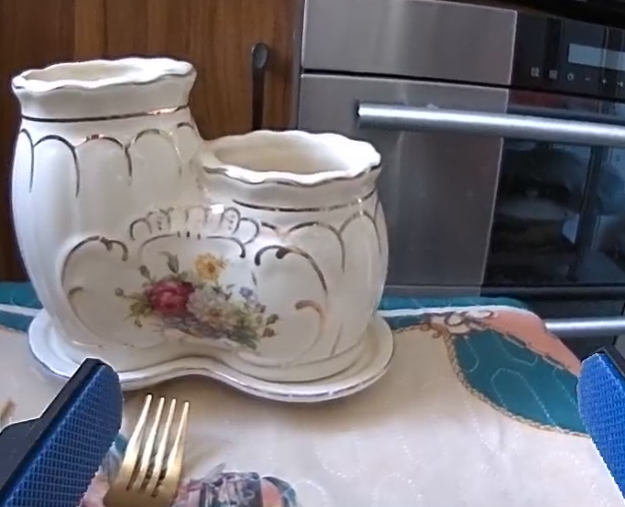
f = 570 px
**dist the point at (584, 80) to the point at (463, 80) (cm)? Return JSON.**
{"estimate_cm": 12.9}

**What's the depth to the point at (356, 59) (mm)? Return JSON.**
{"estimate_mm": 490}

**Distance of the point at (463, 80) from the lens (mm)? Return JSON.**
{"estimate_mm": 496}

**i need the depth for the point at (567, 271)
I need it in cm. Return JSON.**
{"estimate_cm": 58.2}

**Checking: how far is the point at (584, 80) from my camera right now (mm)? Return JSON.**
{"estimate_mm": 495}

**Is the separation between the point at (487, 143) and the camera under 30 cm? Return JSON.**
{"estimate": false}

